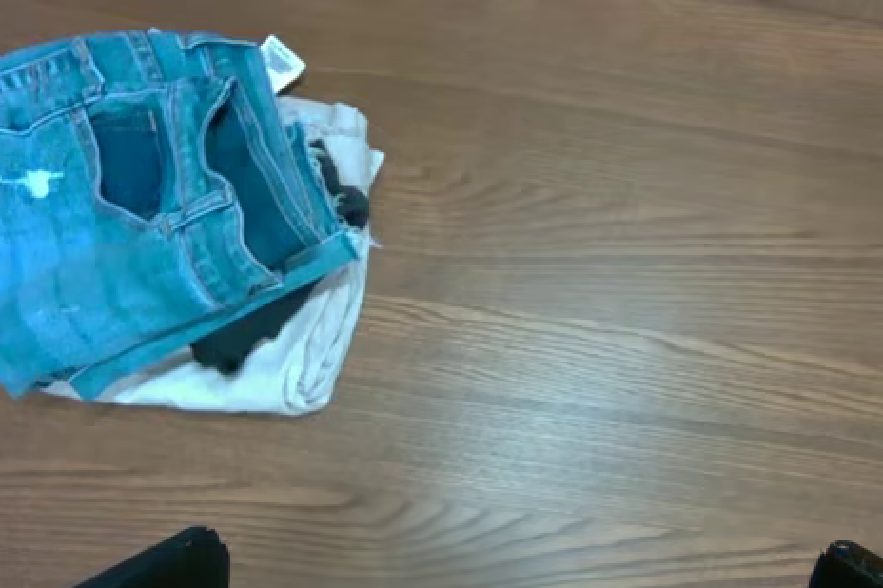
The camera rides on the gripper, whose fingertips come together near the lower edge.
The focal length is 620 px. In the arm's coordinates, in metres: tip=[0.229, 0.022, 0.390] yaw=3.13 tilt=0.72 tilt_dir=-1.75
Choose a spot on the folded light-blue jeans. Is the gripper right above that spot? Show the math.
Folded light-blue jeans: pixel (103, 191)
Spot straight below the gripper: (446, 514)
Offset right in the picture ~ -0.230 m
Offset up in the picture ~ 0.198 m
Picture right, in the arm's axes = (cos(yaw), sin(yaw)) = (cos(3.13), sin(3.13)) = (-1.000, 0.012)
Picture up, in the arm's axes = (-sin(yaw), cos(yaw)) = (-0.012, -1.000)
Move = offset right * picture right + offset up * picture up = -0.230 * (-1.000, 0.012) + 0.198 * (-0.012, -1.000) = (0.228, -0.201) m
New position = tip + move = (0.229, 0.022) + (0.228, -0.201) = (0.457, -0.179) m
Length of the move = sqrt(0.228**2 + (-0.201)**2) = 0.304 m
Lined up (within 0.02 m)? 0.304 >= 0.02, so no
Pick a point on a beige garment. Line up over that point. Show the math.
Beige garment: pixel (284, 362)
Spot straight below the gripper: (446, 514)
Offset right in the picture ~ -0.123 m
Offset up in the picture ~ 0.106 m
Picture right, in the arm's axes = (cos(yaw), sin(yaw)) = (cos(3.13), sin(3.13)) = (-1.000, 0.012)
Picture up, in the arm's axes = (-sin(yaw), cos(yaw)) = (-0.012, -1.000)
Move = offset right * picture right + offset up * picture up = -0.123 * (-1.000, 0.012) + 0.106 * (-0.012, -1.000) = (0.122, -0.107) m
New position = tip + move = (0.229, 0.022) + (0.122, -0.107) = (0.351, -0.085) m
Length of the move = sqrt(0.122**2 + (-0.107)**2) = 0.162 m
Lined up to begin with (within 0.02 m)? 0.162 >= 0.02, so no
